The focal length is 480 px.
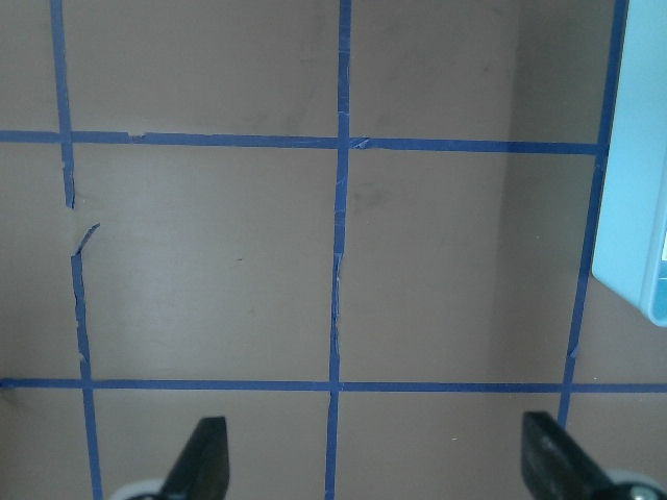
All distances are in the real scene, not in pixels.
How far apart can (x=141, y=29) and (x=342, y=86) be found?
0.583ft

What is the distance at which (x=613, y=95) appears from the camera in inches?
17.15

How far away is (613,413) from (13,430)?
623mm

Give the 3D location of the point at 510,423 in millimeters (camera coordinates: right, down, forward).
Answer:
(183, 182, 507)

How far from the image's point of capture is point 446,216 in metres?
0.46

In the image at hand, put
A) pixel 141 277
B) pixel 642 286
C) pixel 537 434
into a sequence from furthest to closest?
pixel 141 277
pixel 642 286
pixel 537 434

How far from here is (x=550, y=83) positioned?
0.43 metres

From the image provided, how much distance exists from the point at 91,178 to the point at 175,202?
0.08 m

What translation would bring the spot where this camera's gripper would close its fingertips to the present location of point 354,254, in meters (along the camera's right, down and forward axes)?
(0.007, -0.053, 0.301)

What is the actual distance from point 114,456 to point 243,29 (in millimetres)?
440

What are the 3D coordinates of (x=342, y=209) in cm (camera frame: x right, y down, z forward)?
(0.6, -3.8, 45.2)

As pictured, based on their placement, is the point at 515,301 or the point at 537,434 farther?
the point at 515,301

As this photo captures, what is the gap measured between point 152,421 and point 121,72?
337 mm

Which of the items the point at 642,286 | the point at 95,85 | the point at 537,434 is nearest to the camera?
the point at 537,434

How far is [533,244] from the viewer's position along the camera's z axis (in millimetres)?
465

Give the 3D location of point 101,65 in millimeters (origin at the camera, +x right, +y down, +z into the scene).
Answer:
(-202, -160, 417)

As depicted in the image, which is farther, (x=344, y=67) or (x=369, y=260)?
(x=369, y=260)

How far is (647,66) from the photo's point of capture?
0.39 meters

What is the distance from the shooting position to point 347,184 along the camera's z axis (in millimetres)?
447

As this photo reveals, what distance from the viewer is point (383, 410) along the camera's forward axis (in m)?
0.50

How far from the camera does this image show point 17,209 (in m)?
0.44

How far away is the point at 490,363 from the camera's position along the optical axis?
491mm

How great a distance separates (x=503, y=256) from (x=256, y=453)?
0.32 meters

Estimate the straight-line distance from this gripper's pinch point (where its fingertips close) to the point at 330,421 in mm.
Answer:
361

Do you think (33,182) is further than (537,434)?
Yes

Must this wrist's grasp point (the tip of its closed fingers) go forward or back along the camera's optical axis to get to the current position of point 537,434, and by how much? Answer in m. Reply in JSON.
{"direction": "back", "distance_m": 0.026}

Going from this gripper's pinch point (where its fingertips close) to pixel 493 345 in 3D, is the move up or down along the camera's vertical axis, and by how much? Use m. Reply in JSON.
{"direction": "down", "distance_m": 0.038}
